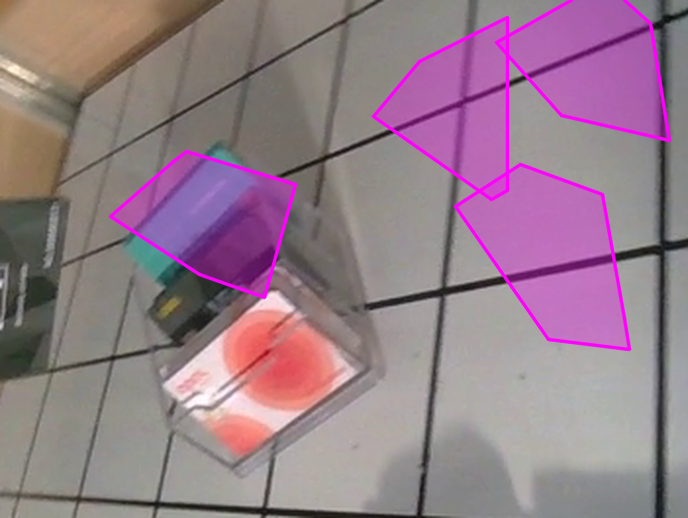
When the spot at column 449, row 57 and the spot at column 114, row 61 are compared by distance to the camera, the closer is the spot at column 449, row 57.
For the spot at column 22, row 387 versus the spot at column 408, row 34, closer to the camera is the spot at column 408, row 34.
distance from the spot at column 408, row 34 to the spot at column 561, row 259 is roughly 189 mm
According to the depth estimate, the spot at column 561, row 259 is 307 mm from the camera.
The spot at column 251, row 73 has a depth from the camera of 559 mm.
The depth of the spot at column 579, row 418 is 274 mm.
